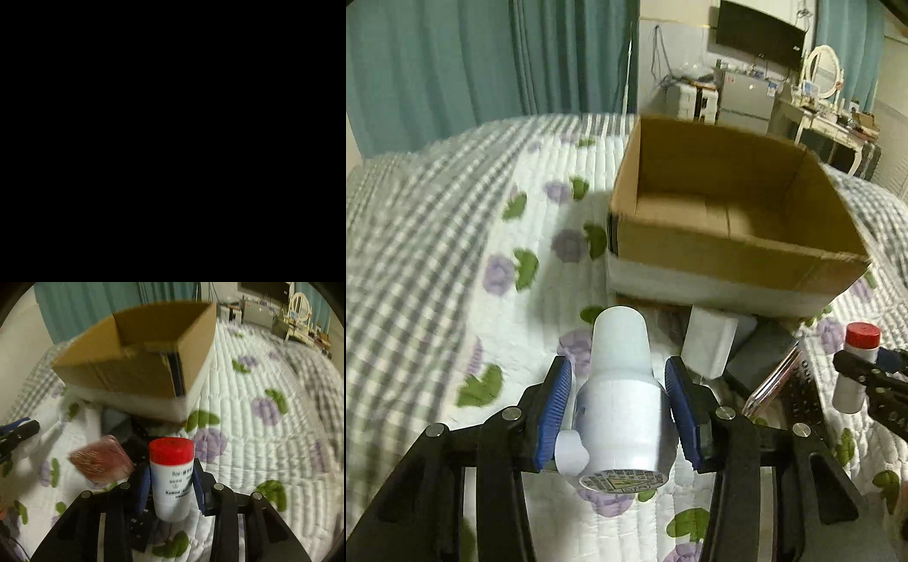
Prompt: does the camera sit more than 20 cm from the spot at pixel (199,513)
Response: no

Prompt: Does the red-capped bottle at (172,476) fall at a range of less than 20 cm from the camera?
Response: yes

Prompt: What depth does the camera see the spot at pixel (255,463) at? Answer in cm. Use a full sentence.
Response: The photo places the spot at pixel (255,463) at a depth of 13 cm.

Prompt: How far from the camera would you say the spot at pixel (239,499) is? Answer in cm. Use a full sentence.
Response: The range from the camera to the spot at pixel (239,499) is 6 cm.

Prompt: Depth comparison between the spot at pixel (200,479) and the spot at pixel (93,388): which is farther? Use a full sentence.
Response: Of the spot at pixel (200,479) and the spot at pixel (93,388), the one with the larger depth is the spot at pixel (93,388).

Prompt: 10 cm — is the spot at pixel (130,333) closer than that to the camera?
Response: no

